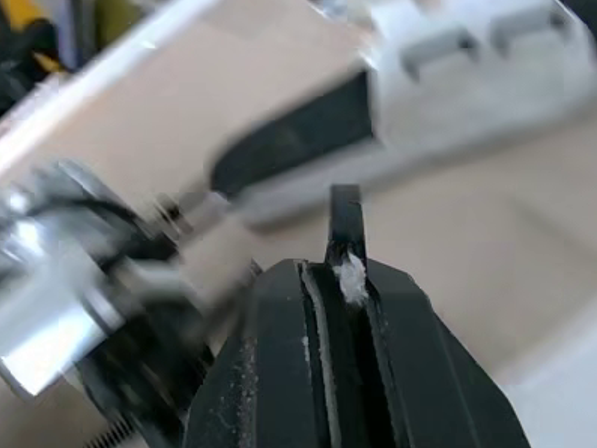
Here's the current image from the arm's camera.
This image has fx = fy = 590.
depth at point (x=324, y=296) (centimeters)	7.6
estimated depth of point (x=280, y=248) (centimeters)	32.9
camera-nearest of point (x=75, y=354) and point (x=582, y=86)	point (x=75, y=354)
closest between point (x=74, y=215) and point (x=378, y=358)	point (x=378, y=358)
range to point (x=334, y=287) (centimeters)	7.8
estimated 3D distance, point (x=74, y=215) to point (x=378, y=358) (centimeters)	20.1
